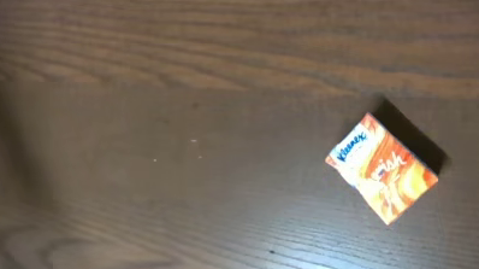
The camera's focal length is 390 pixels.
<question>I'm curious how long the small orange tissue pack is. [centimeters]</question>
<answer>Probably 7.0 cm.</answer>
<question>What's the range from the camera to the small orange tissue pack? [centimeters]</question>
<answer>It's 29.3 cm away.</answer>
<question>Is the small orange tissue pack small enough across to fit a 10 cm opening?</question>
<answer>yep</answer>
